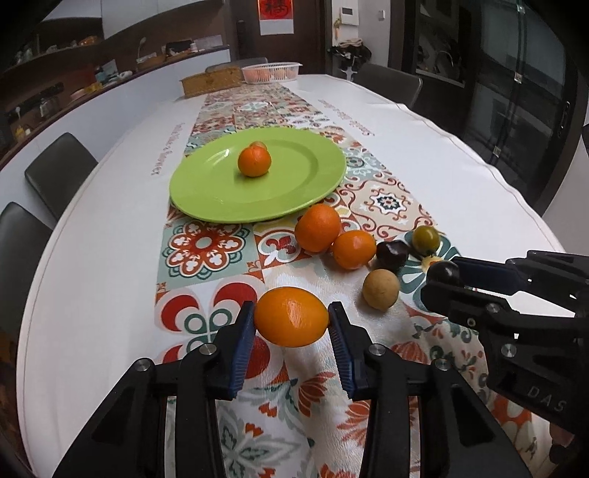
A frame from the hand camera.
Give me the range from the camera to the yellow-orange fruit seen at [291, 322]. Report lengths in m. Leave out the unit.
0.104

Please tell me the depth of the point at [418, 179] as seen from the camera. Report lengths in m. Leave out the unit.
0.264

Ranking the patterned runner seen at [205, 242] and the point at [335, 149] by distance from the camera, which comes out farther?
point at [335, 149]

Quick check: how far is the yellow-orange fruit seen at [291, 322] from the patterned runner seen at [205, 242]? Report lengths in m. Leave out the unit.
0.138

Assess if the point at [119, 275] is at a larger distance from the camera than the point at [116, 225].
No

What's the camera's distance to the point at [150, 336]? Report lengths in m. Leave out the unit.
0.147

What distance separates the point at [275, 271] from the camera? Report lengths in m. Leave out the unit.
0.183

